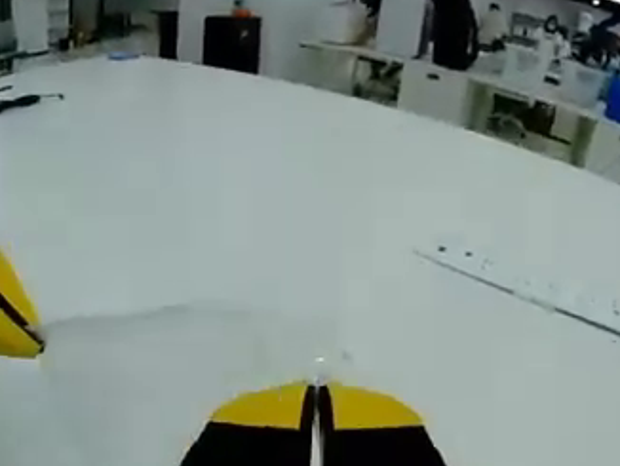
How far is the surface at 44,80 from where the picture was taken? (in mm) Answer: 1046
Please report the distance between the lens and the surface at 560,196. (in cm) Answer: 64.4
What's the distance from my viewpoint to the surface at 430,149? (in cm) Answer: 77.5
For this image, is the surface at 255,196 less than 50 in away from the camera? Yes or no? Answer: yes
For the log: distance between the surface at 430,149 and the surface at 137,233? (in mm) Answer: 584
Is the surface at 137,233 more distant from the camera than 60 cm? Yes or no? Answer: no
